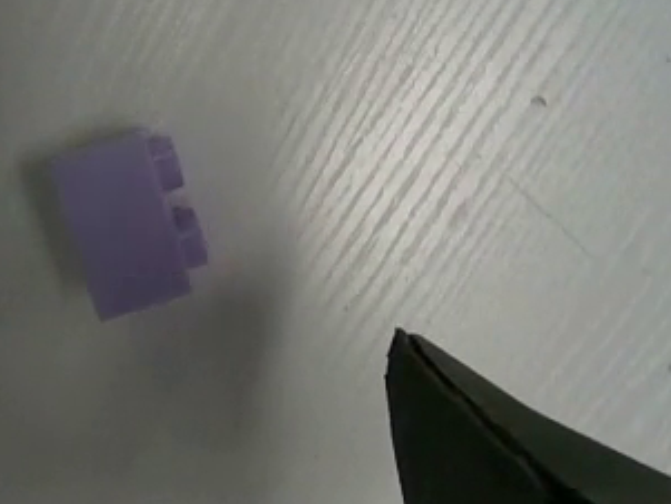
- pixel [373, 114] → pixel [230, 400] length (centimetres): 7
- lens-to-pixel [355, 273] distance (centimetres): 20
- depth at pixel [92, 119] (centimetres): 18
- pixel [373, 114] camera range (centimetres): 19
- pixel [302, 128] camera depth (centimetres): 19
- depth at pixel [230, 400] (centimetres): 20
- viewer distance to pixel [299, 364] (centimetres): 20
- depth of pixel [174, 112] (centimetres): 19
